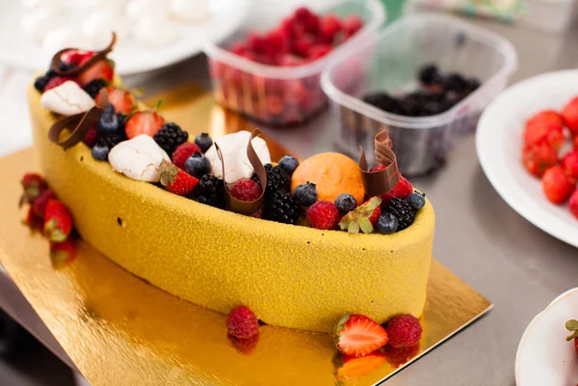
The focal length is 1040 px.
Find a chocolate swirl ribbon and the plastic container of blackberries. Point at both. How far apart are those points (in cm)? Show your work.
Chocolate swirl ribbon: pixel (259, 173), depth ≈ 63.4 cm
Plastic container of blackberries: pixel (401, 77), depth ≈ 95.8 cm
Difference in the image plane ≈ 15.3 cm
Depth difference = 95.8 − 63.4 = 32.4 cm
Distance = √(difference in the image plane² + depth difference²) = √(15.3² + 32.4²) = 35.8 cm
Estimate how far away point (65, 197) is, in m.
0.755
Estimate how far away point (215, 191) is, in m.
0.652
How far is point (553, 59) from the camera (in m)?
0.993
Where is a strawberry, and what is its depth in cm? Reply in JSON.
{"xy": [358, 335], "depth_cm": 64.8}
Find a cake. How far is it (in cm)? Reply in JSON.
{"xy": [213, 233], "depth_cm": 64.5}
